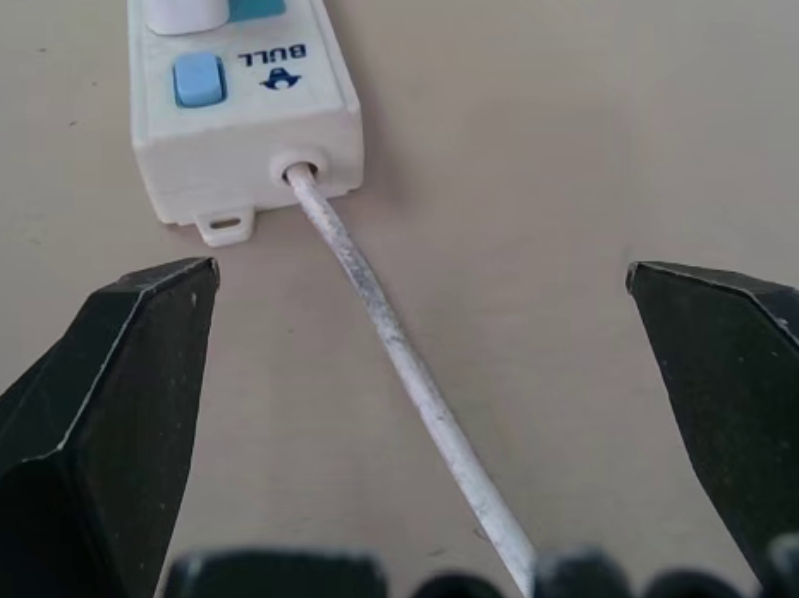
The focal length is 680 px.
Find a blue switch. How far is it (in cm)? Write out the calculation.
Position in the image: (196, 81)
Edges: (172, 83), (223, 76)
Apparent size = sqrt((223 - 172)^2 + (83 - 76)^2) = 51 px
Physical size: about 1.3 cm
Depth = focal length * physical size / apparent size = 680 * 1.3 / 51 = 17.3 cm
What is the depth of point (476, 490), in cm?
12.8
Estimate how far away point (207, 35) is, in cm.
19.2
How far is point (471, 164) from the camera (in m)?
0.221
